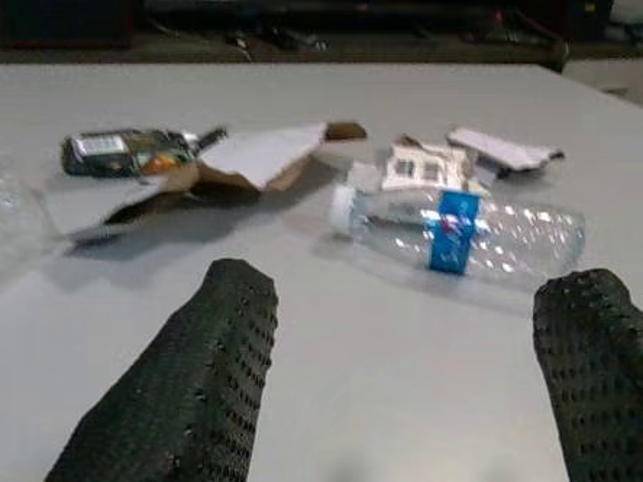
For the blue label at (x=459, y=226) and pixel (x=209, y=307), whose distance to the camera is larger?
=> the blue label at (x=459, y=226)
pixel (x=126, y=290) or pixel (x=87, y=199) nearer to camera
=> pixel (x=126, y=290)
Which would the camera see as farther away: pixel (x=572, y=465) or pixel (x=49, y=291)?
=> pixel (x=49, y=291)
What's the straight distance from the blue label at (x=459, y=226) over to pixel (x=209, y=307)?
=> 273 mm
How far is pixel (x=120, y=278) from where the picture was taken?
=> 333 mm
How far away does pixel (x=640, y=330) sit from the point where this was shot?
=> 73 mm
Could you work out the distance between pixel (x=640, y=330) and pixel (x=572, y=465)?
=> 26 mm
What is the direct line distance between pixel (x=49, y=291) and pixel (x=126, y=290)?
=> 38 mm
